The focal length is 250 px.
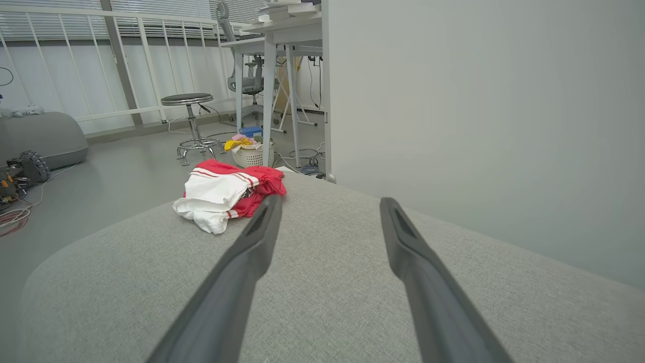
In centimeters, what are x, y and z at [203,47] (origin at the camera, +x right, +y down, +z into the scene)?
(-134.3, -152.2, 279.2)

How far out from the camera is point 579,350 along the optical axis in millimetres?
197

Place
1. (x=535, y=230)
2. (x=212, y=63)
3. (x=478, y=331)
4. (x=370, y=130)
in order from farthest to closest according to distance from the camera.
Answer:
(x=212, y=63) > (x=370, y=130) > (x=535, y=230) > (x=478, y=331)

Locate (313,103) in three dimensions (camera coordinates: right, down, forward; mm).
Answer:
(-93, -955, 3070)

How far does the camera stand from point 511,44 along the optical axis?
16.98 inches

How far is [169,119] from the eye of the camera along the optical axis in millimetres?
2825

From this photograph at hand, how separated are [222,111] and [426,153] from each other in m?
3.170

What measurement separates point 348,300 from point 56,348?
0.311m

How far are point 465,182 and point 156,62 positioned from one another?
10.200 ft

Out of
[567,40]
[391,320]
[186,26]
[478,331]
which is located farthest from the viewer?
[186,26]

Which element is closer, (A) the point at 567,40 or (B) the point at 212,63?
(A) the point at 567,40

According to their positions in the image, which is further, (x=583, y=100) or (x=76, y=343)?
(x=583, y=100)

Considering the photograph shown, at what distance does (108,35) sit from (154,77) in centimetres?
49.5

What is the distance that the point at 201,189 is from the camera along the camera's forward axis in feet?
1.431

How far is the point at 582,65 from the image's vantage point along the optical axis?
0.376 m

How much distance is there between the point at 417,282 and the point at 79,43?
10.599 feet

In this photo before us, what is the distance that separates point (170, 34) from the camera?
2524 millimetres

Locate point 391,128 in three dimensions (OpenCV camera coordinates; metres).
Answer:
(0.188, -0.139, 0.658)

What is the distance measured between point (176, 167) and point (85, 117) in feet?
4.390

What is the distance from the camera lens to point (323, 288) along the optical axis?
0.272 meters

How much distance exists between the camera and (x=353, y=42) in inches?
25.55

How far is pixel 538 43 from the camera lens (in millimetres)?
404

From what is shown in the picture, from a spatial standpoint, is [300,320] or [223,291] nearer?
[223,291]
